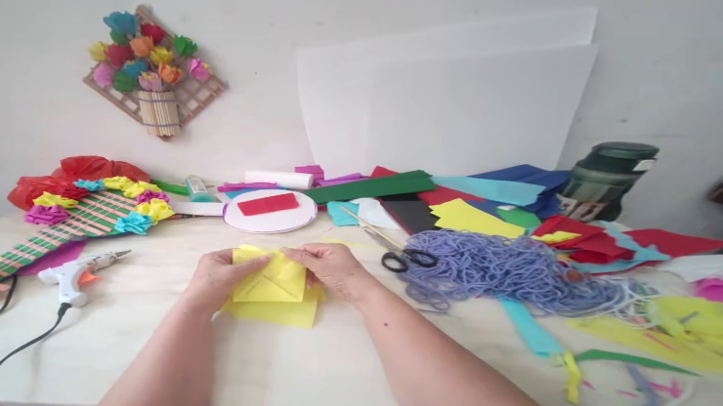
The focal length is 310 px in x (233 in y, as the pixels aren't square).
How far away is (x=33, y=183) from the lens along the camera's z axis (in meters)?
0.491

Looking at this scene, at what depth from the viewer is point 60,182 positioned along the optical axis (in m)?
0.511

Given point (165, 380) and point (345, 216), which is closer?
point (165, 380)

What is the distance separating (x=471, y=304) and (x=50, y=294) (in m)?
0.541

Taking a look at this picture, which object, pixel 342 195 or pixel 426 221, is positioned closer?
pixel 426 221

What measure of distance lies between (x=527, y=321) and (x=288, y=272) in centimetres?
27.8

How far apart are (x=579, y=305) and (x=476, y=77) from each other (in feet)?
1.850

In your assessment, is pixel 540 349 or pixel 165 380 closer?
pixel 165 380

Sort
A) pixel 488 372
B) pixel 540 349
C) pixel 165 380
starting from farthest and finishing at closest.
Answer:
pixel 540 349 > pixel 488 372 > pixel 165 380

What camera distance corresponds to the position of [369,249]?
1.679 feet

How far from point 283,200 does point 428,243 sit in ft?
0.929

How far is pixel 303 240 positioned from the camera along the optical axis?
525mm

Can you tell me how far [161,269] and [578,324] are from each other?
0.526 meters

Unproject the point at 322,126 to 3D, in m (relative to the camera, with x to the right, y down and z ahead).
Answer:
(-0.092, -0.221, 0.734)

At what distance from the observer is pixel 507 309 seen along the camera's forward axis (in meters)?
0.413

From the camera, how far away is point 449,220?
61.4 centimetres

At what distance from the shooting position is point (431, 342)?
26.8cm

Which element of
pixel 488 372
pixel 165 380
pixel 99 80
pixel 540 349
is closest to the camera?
pixel 165 380

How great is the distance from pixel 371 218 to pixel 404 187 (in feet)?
0.467

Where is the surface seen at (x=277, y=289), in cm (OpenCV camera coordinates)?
(-9.0, 13.0, 32.6)

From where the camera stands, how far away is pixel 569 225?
24.73 inches

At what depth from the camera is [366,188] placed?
710 millimetres

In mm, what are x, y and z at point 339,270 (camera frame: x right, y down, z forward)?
(-22, 97, 333)
